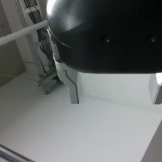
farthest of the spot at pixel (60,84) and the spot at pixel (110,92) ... spot at pixel (60,84)
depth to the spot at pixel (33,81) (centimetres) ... 253
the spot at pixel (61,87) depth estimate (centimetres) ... 225
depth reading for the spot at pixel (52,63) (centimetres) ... 222
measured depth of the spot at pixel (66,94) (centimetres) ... 211
